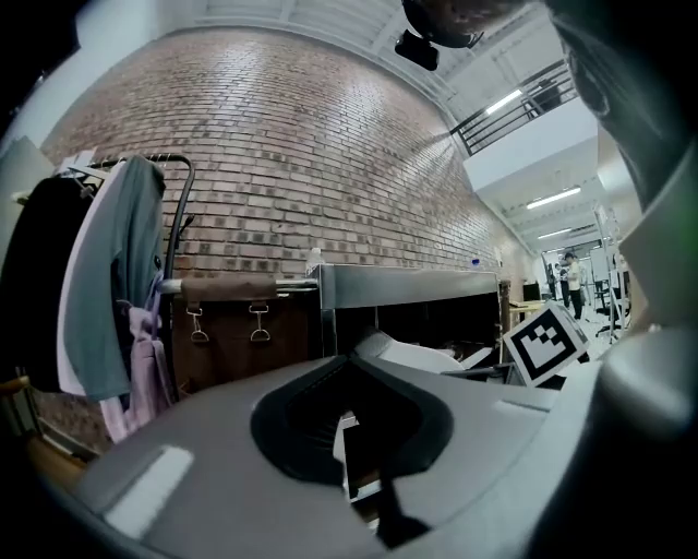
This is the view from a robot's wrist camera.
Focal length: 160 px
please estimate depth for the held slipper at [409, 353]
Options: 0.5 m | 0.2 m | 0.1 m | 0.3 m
0.3 m
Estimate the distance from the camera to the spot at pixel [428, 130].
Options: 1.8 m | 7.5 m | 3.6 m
1.8 m
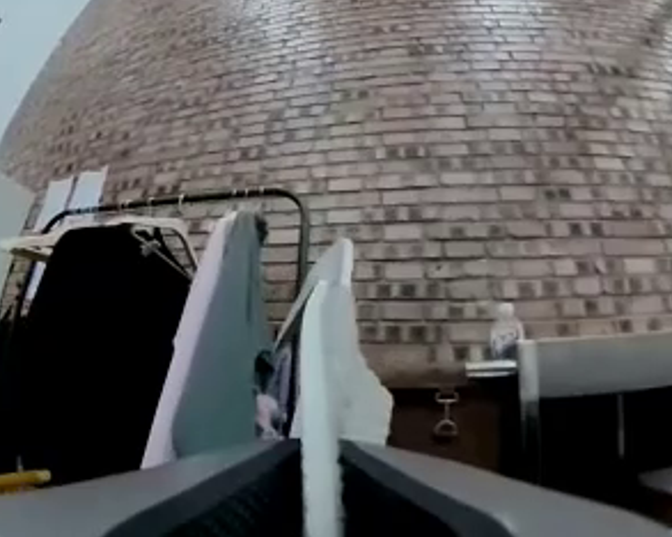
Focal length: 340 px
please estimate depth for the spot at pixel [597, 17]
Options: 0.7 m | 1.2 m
1.2 m
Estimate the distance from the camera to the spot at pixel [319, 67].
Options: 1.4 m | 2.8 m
1.4 m
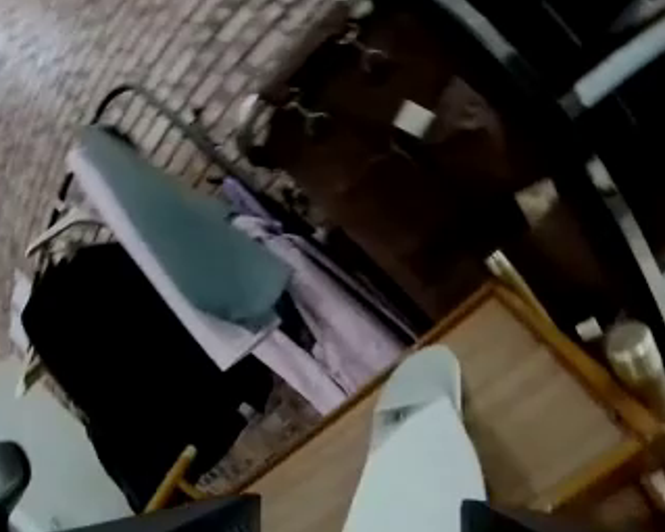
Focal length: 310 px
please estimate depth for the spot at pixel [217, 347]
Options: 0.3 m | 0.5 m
0.5 m
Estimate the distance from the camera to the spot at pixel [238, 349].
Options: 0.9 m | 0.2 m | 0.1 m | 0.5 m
0.5 m
